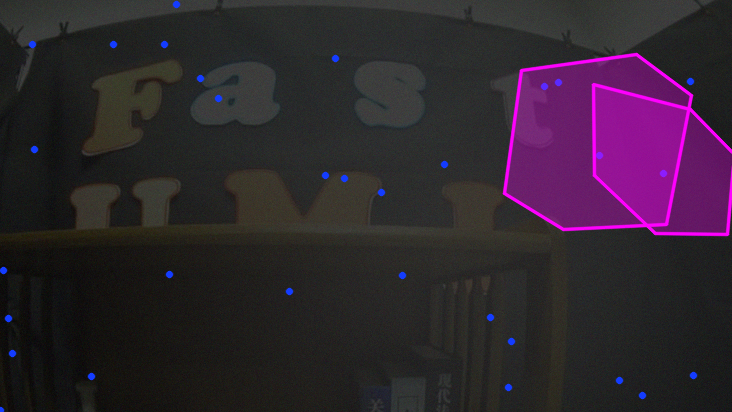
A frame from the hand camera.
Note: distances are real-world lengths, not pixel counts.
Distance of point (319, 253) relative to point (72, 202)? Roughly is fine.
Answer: Approximately 92 cm.
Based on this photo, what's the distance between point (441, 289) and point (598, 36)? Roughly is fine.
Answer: Close to 148 cm.
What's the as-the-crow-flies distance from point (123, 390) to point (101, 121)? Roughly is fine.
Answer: roughly 82 cm
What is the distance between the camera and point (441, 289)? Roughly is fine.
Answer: 56 cm from the camera.
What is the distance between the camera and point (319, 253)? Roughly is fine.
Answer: 32 cm or so.
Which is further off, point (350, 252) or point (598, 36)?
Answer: Point (598, 36) is deeper.
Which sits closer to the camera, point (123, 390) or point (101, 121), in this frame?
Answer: It looks like point (123, 390) is nearer.
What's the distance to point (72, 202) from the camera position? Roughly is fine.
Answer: I'd estimate 91 cm.
